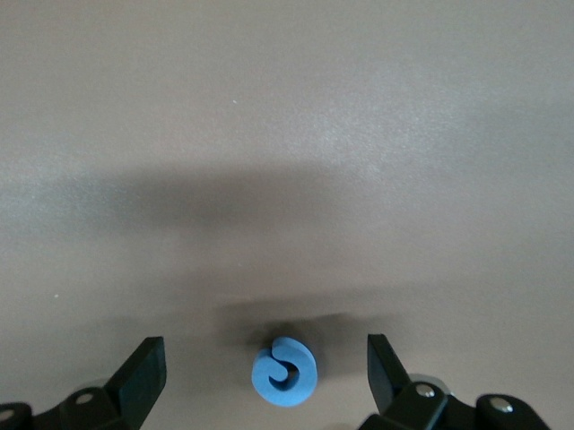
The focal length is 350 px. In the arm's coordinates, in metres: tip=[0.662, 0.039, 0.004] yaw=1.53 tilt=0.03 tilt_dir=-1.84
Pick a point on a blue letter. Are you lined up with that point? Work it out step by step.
Blue letter: pixel (284, 372)
Spot straight below the gripper: (267, 333)
Offset right in the image: about 0.009 m
Offset up in the image: about -0.018 m
Image right, in the arm's axes = (cos(yaw), sin(yaw)) = (cos(1.53), sin(1.53)) = (0.041, 0.999)
Image up, in the arm's axes = (-sin(yaw), cos(yaw)) = (-0.999, 0.041)
Move = offset right * image right + offset up * image up = 0.009 * (0.041, 0.999) + (-0.018) * (-0.999, 0.041) = (0.018, 0.008) m
New position = tip + move = (0.662, 0.039) + (0.018, 0.008) = (0.680, 0.047) m
Length of the move = sqrt(0.018^2 + 0.008^2) = 0.01970 m
Lined up (within 0.02 m)? 0.01970 < 0.02, so yes
